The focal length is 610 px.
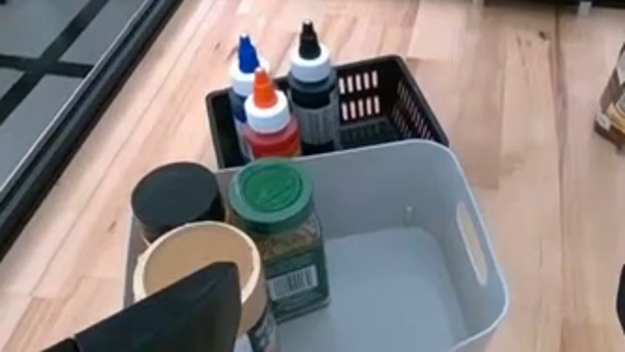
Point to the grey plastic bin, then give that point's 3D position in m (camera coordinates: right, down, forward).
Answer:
(393,285), at (0.055, 0.073, 0.398)

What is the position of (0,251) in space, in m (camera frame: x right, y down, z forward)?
(-0.215, 0.053, 0.443)

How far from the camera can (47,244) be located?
1.480 feet

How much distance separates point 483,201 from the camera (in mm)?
441

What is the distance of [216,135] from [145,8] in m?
0.25

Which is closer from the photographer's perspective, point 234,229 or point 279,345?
point 234,229

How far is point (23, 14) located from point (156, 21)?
1.90 metres

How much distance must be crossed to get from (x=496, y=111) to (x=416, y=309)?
0.21 meters

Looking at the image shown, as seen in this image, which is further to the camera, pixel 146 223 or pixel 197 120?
pixel 197 120

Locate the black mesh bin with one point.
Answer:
[365, 100]

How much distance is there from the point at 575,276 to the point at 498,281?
12.2 cm

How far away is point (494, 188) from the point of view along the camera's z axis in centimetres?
44.8

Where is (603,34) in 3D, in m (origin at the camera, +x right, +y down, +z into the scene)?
(0.284, -0.138, 0.565)

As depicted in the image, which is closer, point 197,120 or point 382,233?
point 382,233

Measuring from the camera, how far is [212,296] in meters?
0.10

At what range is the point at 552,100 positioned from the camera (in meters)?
0.51

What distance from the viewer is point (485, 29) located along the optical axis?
1.917ft

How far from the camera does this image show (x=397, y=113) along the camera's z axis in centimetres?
48.7

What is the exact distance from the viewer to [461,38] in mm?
578
